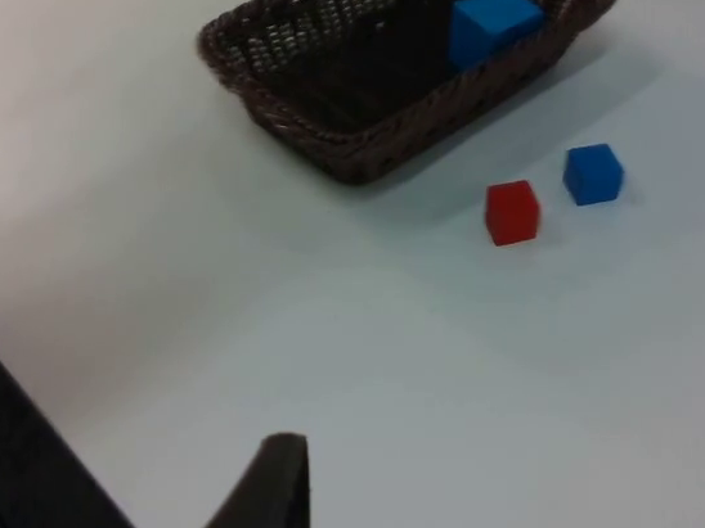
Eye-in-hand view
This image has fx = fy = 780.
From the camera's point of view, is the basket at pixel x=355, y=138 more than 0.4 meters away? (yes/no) Yes.
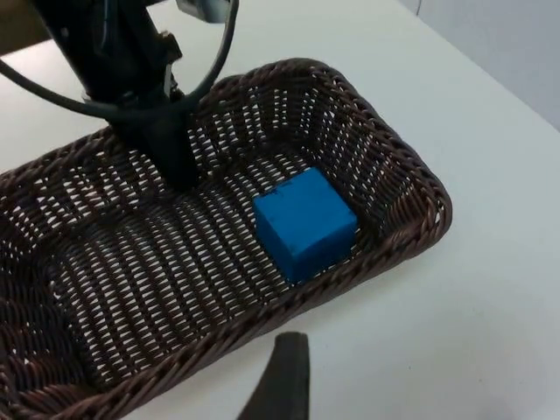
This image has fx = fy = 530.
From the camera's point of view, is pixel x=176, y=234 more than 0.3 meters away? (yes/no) Yes.
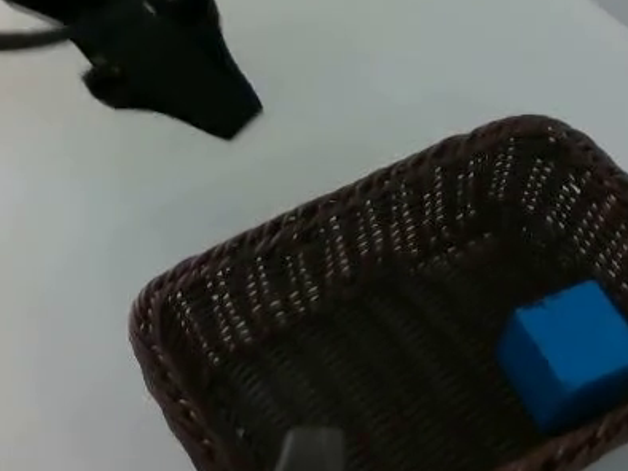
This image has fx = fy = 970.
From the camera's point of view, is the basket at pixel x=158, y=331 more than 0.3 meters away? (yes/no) Yes.
